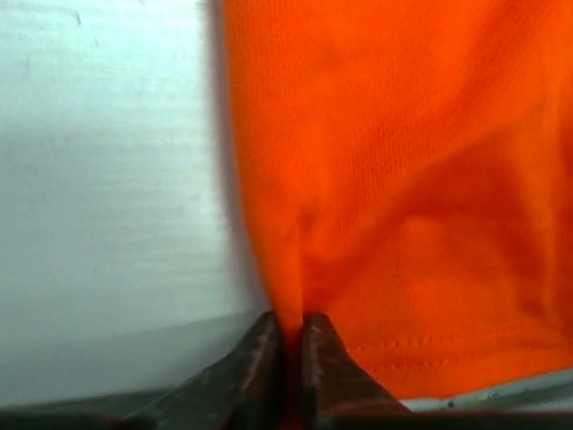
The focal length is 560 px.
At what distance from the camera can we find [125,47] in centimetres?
12.5

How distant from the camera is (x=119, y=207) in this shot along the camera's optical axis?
13.0 centimetres

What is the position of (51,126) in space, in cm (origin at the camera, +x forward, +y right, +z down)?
(12.2, -5.0, -1.9)

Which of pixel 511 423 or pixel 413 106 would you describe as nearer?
pixel 511 423

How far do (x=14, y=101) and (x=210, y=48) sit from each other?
4.3 cm

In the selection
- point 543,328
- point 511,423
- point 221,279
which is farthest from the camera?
point 543,328

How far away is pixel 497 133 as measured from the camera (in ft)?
0.49

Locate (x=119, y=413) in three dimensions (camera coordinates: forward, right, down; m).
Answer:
(0.138, -0.042, 0.050)

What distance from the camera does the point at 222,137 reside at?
135mm

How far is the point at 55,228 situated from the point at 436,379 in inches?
4.43

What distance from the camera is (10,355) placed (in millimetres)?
128

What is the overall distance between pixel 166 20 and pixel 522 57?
94 millimetres

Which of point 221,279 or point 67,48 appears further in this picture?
point 221,279

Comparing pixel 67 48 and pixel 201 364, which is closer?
pixel 67 48

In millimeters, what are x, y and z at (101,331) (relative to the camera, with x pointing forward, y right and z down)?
(134, -45, 28)

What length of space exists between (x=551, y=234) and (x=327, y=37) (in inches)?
3.68

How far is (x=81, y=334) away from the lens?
132 mm

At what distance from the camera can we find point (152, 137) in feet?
0.43

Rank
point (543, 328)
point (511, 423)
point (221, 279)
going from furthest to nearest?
point (543, 328) → point (221, 279) → point (511, 423)

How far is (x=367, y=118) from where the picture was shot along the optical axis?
5.65 inches

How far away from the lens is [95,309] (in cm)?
13.2

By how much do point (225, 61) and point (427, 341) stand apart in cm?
9.5
